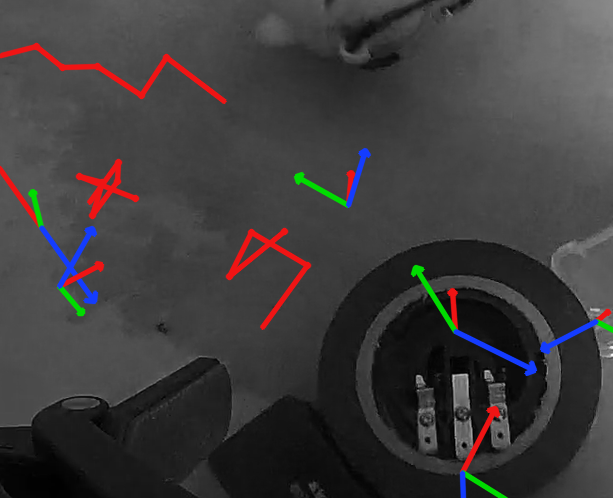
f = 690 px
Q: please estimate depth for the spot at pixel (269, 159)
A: roughly 23.3cm
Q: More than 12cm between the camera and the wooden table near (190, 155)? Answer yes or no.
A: yes
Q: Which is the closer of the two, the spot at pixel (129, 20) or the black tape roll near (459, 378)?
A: the black tape roll near (459, 378)
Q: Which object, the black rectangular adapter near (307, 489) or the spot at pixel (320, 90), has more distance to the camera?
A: the spot at pixel (320, 90)
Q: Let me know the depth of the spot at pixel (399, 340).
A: roughly 18.2cm
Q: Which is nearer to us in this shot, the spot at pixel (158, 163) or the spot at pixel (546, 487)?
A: the spot at pixel (546, 487)
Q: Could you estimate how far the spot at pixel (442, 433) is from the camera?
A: roughly 16.9cm
